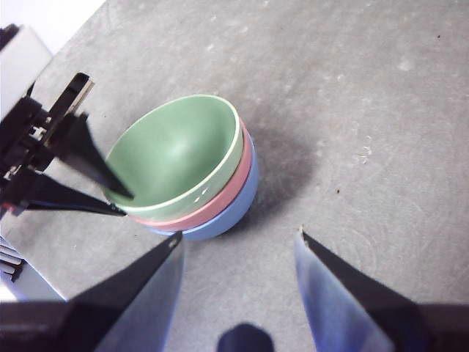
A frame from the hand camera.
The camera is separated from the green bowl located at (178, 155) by 40 cm.
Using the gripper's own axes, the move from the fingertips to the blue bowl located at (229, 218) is 1 cm to the left, 8 cm down and 16 cm forward.
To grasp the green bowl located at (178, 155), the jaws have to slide left.
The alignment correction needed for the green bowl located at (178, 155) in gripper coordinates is 7 cm to the left and 5 cm down.
